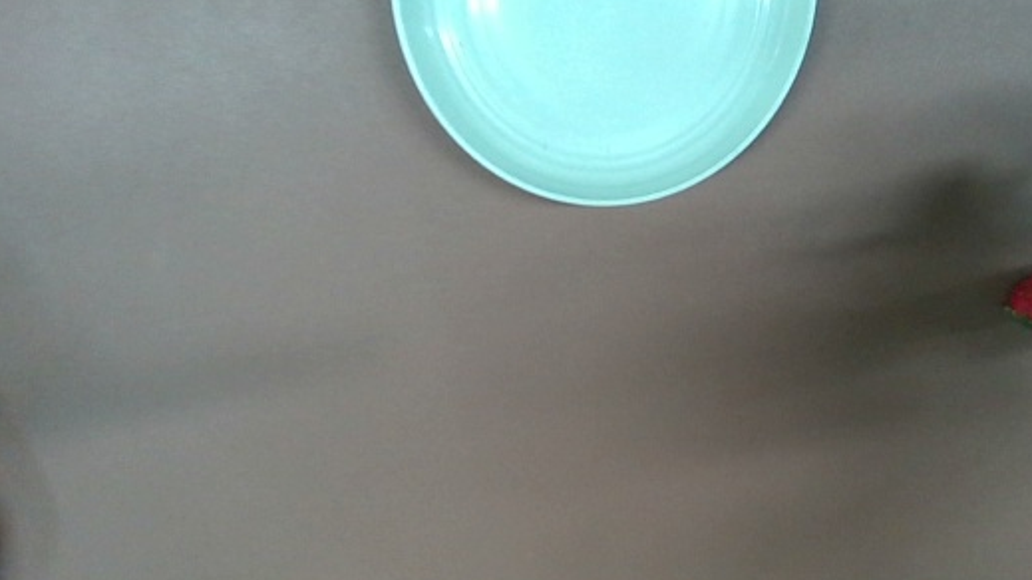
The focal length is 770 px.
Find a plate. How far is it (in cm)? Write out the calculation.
Location: (605, 20)
Opposite edges: (398, 35), (810, 35)
Size in pixels = 810 - 398 = 412 px
True size: about 19.6 cm
Distance = focal length * true size / size in pixels = 770 * 19.6 / 412 = 36.6 cm
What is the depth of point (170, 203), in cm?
40.7
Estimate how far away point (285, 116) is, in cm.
39.4
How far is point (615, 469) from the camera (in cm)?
48.7
